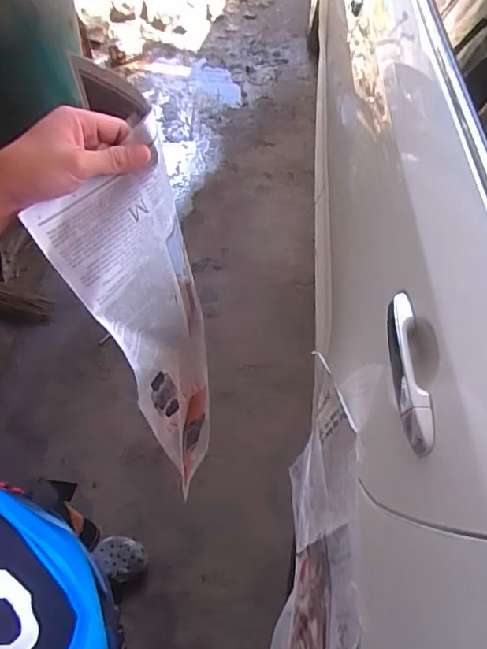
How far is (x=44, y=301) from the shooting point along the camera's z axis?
1.643 meters

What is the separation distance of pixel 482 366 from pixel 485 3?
157.9cm

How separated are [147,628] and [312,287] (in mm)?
1119

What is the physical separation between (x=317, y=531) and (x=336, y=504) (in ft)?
0.296

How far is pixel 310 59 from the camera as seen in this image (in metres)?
2.635

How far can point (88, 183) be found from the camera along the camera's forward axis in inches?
17.12

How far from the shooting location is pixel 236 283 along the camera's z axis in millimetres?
1791

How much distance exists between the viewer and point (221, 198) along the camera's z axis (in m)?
2.041

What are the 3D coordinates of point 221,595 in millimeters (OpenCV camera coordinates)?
(-55, 659, 1257)

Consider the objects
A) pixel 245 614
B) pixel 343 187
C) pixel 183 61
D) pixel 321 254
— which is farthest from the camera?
pixel 183 61

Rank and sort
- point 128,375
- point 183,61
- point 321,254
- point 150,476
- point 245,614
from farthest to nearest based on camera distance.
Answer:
point 183,61 > point 321,254 > point 128,375 > point 150,476 > point 245,614

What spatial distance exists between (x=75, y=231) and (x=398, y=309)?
1.417 ft

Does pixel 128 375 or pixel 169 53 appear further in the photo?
pixel 169 53

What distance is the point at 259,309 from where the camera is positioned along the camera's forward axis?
1.751 m

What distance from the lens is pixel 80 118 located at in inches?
16.82

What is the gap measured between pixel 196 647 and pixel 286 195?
1.549 m

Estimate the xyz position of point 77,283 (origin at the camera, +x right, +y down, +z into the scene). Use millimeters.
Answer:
(-139, -34, 435)

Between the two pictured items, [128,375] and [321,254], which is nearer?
[128,375]

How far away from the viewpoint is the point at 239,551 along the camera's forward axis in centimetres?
130.8

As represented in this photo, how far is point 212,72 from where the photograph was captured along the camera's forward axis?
2.499m

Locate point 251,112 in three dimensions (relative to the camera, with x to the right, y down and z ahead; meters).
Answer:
(0.037, -0.960, 2.340)

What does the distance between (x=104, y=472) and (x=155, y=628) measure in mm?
407
